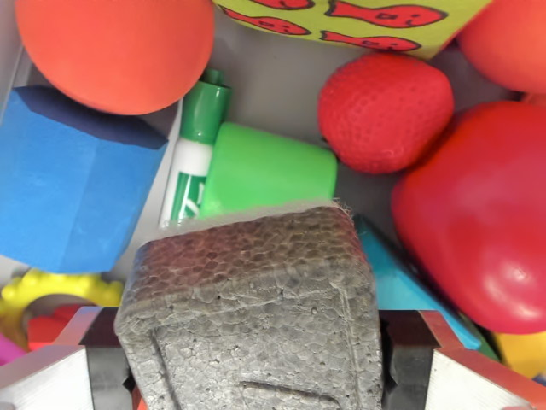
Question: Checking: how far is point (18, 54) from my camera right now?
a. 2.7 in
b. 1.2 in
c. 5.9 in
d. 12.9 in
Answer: c

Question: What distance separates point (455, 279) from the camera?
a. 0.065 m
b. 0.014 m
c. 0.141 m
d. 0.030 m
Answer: c

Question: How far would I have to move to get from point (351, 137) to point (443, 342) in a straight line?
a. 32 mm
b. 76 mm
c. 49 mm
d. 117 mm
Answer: b

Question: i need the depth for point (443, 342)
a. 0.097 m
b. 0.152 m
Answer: a

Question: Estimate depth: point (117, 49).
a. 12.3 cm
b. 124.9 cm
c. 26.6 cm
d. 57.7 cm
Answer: a

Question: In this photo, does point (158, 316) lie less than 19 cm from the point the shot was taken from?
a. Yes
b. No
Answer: a

